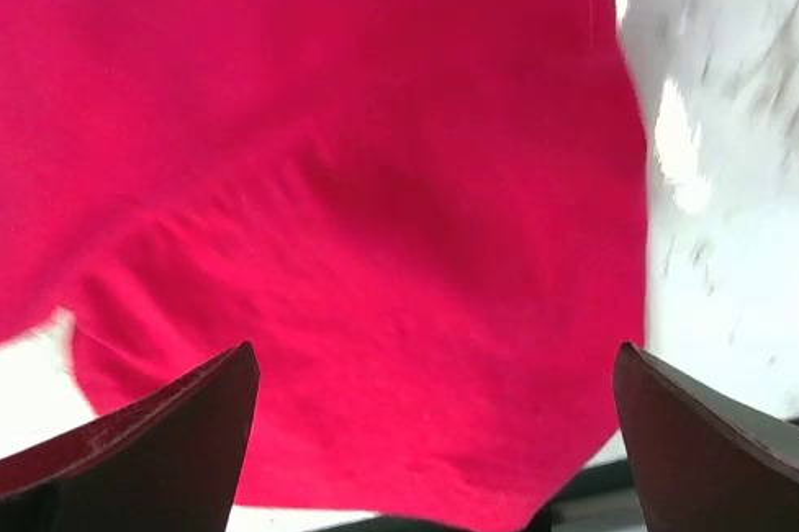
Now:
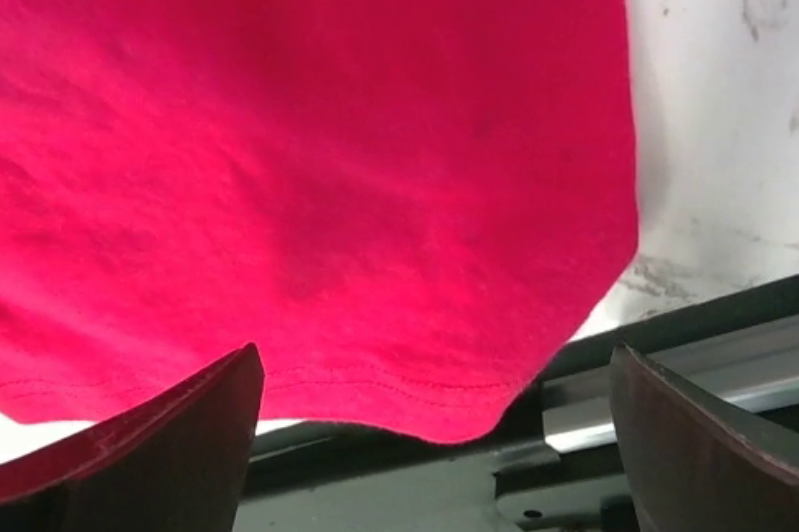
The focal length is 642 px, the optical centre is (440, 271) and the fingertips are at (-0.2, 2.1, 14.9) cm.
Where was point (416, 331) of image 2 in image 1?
[485, 446]
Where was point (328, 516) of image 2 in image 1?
out of view
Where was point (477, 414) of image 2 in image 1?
[518, 512]
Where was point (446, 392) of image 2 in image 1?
[499, 492]
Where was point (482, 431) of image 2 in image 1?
[517, 527]
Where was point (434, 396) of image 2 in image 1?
[489, 496]
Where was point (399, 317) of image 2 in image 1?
[474, 435]
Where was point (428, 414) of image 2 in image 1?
[481, 511]
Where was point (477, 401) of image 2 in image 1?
[520, 501]
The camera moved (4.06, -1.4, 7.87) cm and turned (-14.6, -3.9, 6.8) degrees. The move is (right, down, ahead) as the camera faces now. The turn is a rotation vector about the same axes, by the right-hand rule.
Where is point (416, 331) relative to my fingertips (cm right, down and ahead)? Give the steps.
In image 1: (485, 446)
Lens distortion: small
With the camera's turn undone = (485, 446) rotated by (14.6, 3.9, -6.8) degrees = (537, 270)
Parallax in x = 537 - 416 = 121 px
Pixels from centre = 537 - 440 = 97 px
Depth = (focal length * move right - pixels from centre * move ahead) / parallax = (642 * 4.06 - 97 * 7.87) / 121 = (2606.52 - 763.39) / 121 = 1843.13 / 121 = 15.2 cm
Right of the camera = (x - centre x) * depth / focal length = (416 - 440) * 15.2 / 642 = -0.6 cm
Down from the camera = (y - centre y) * depth / focal length = (331 - 271) * 15.2 / 642 = 1.4 cm
From the fingertips = (right, down, depth) - fingertips = (-0.6, 1.4, 15.2) - (-0.2, 2.1, 14.9) = (-0.4, -0.7, 0.3) cm
Would the fingertips close on that exact spot? maybe
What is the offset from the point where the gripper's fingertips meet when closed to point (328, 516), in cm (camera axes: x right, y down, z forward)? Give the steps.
In image 1: out of view, so can't triangulate
Depth ≈ 25.0 cm
Right of the camera = (x - centre x) * depth / focal length = (328 - 440) * 25.0 / 642 = -4.4 cm
Down from the camera = (y - centre y) * depth / focal length = (516 - 271) * 25.0 / 642 = 9.5 cm
From the fingertips = (right, down, depth) - fingertips = (-4.4, 9.5, 25.0) - (-0.2, 2.1, 14.9) = (-4.2, 7.4, 10.1) cm
Would the fingertips close on that exact spot? no
